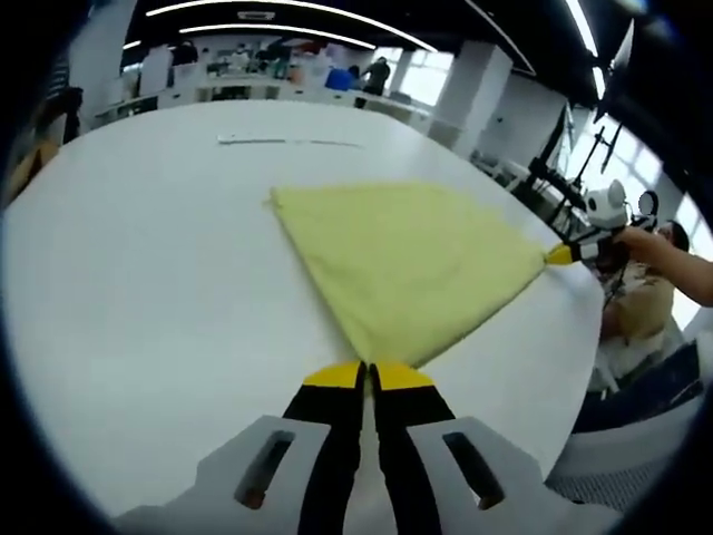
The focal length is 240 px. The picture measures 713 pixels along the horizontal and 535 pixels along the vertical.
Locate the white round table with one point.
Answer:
(134,290)

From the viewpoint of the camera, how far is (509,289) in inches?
9.20

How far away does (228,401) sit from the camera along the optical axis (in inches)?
3.68

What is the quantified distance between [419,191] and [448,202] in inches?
2.00

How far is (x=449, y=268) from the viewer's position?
22.2cm

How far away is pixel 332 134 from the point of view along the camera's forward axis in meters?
0.469

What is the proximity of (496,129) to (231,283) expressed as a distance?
5171 millimetres

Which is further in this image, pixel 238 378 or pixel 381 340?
pixel 381 340

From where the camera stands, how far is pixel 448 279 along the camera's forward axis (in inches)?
8.24

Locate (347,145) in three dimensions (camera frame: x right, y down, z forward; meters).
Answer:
(-0.039, -0.238, 0.436)

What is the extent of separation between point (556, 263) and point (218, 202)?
1.558 feet

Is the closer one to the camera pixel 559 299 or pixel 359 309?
pixel 359 309

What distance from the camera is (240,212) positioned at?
202 mm

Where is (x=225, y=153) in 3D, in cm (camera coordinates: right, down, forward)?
(-21.8, -17.0, 29.1)

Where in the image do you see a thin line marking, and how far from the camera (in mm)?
(283,140), 371 mm

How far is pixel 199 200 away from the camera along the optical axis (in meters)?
0.198

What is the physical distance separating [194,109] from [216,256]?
73.9 cm

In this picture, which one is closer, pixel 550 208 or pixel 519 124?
pixel 550 208

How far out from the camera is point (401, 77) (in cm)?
435.1

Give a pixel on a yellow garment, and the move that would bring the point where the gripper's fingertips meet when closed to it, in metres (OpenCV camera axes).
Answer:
(407, 256), offset (0.040, -0.056, 0.090)
